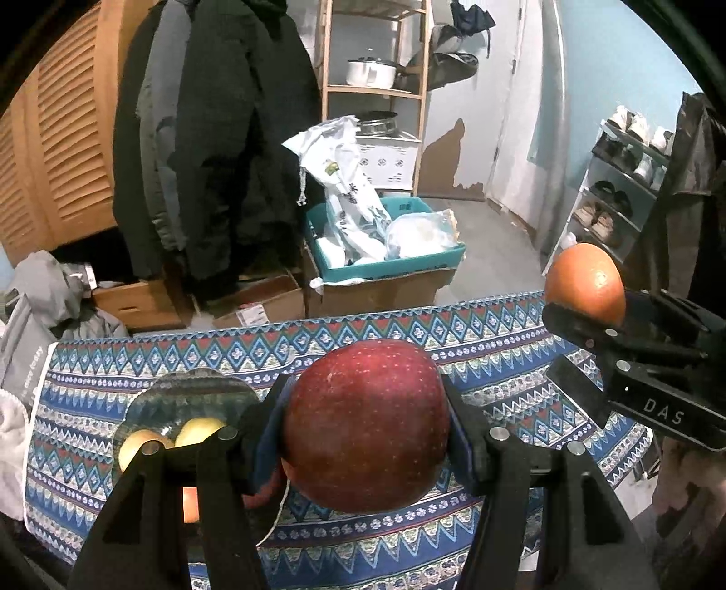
What's the distance to the spot at pixel 239,335 from the camera position? I need it in mm.
About 380 mm.
How far is the spot at pixel 413,469 from me, looking through this camera? I need it in mm.
I'd say 78 mm.
Compute the depth of the spot at pixel 498,237 in camera coordinates. I need it in mm.
1450 mm or so.
Who's farther from the camera here, the spot at pixel 529,418 or the spot at pixel 241,211?
The more distant is the spot at pixel 241,211.
How far is the spot at pixel 301,359 from where the picture was taken? I need it in mm.
Looks like 342 mm.
